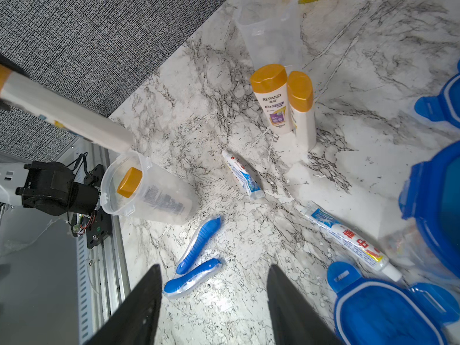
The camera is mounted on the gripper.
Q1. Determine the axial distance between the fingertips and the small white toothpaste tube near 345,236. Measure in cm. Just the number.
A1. 10.5

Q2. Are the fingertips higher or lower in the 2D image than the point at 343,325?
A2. higher

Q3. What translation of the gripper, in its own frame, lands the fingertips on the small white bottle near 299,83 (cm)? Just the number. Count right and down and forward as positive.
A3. 8.7, -7.1, 15.6

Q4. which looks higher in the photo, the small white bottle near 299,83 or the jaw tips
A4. the small white bottle near 299,83

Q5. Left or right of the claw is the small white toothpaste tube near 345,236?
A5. right

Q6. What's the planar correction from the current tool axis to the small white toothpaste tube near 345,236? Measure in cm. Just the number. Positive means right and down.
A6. 15.0, 7.9

